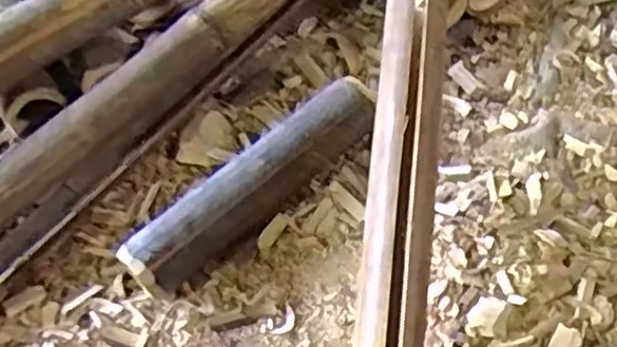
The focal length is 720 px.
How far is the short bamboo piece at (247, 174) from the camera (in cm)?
64.1
